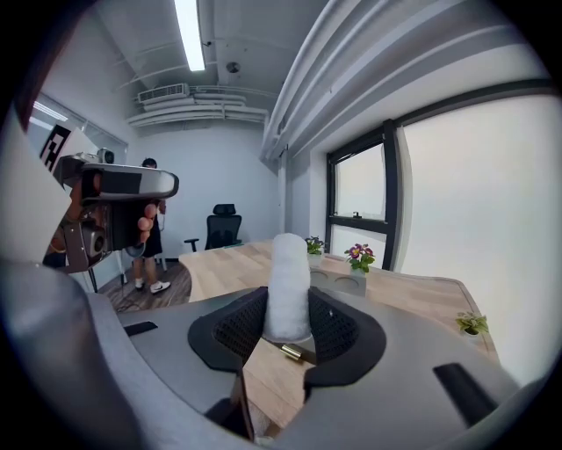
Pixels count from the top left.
Q1. Is the camera closer to the surface at (219, 210) than to the white cylinder near (288, 286)?
A1. no

Q2. Is the camera closer to the surface at (293, 125) than to the surface at (297, 193)?
A2. yes

Q3. Is the camera closer to the surface at (343, 169) than to the surface at (223, 112)?
A3. yes

Q4. Is the camera closer to the surface at (325, 224) than to the surface at (375, 167)?
A4. no

Q5. Give me the direct distance from the white cylinder near (288, 286) to the surface at (297, 193). Use metres.
A5. 2.12 m

Q6. Let me check the distance from the surface at (219, 210) to the surface at (325, 224). Use metres.
A6. 1.61 m

Q7. Find the distance between the surface at (293, 125) and the surface at (375, 167). Use metres.
A7. 1.00 m

